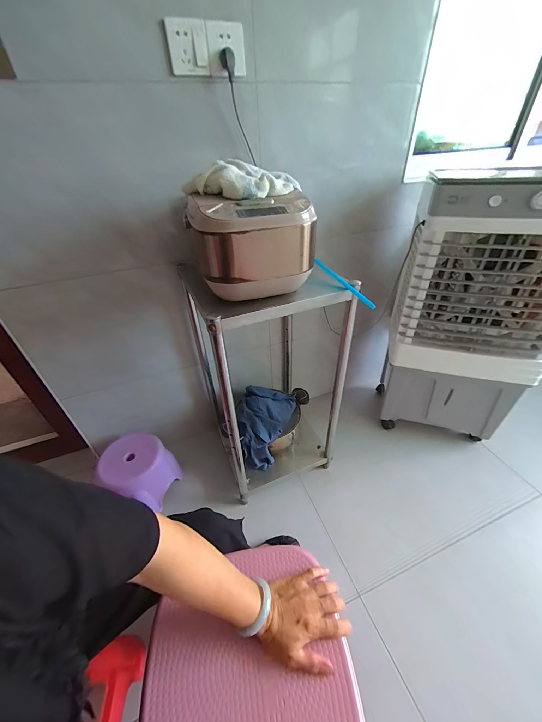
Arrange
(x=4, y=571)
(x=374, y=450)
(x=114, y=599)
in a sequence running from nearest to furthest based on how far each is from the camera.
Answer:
(x=4, y=571)
(x=114, y=599)
(x=374, y=450)

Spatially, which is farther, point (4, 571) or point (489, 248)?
point (489, 248)

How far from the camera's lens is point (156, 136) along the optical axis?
879 mm

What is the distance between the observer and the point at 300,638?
1.338 feet

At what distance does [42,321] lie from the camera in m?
0.923

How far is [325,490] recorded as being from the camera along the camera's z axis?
1.118 metres

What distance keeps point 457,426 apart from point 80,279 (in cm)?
149.3

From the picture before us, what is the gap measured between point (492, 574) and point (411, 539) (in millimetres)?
242

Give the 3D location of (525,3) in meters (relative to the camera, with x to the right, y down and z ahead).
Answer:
(1.042, -1.463, 1.153)

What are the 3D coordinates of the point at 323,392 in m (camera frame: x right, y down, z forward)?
(0.287, 0.174, 1.535)

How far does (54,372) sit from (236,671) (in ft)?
3.434

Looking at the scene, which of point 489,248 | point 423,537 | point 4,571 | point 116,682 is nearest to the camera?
point 4,571

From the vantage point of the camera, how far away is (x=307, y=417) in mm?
1394

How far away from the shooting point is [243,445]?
102.6cm

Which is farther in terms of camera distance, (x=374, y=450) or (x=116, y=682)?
(x=374, y=450)

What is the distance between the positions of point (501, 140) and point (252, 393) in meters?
1.986

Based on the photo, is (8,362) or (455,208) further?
(8,362)

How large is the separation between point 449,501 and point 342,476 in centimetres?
40.5

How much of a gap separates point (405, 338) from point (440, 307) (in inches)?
5.91

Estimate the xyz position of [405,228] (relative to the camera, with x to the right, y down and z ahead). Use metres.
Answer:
(0.545, -0.534, 1.139)

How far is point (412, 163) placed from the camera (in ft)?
3.597

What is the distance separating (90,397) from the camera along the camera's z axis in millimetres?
1099

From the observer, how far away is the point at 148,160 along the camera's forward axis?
94.4cm
